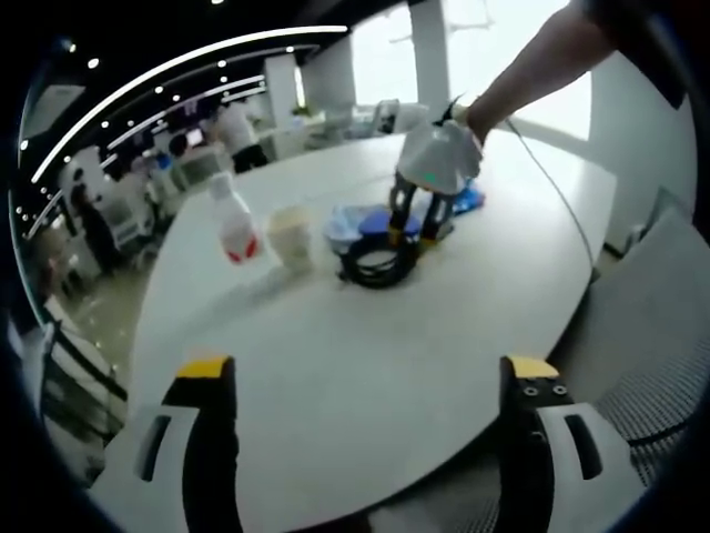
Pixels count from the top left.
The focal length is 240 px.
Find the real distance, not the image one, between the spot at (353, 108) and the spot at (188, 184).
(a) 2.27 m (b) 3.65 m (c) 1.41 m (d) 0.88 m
(a) 2.27 m
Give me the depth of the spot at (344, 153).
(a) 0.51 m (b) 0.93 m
(b) 0.93 m
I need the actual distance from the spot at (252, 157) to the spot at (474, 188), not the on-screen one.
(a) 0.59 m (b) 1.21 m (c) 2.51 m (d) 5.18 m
(c) 2.51 m
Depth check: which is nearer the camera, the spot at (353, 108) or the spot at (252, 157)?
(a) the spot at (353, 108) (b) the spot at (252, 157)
(b) the spot at (252, 157)
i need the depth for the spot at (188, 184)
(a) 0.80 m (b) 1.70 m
(b) 1.70 m
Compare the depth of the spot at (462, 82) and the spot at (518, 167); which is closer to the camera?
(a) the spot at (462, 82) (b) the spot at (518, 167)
(b) the spot at (518, 167)
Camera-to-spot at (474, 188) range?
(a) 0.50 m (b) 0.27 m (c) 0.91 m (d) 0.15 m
(a) 0.50 m
